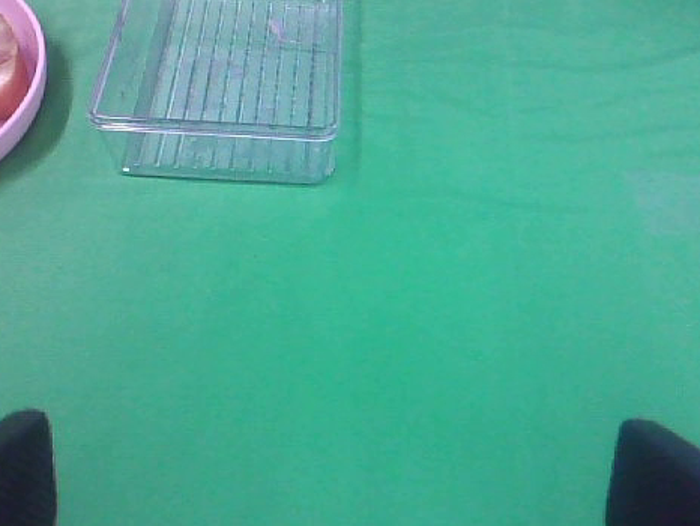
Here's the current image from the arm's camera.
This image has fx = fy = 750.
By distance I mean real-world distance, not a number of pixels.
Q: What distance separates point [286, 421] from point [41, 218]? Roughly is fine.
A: 18 cm
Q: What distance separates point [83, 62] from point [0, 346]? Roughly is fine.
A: 21 cm
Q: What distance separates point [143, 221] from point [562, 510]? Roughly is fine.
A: 26 cm
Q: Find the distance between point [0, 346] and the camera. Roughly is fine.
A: 37 cm
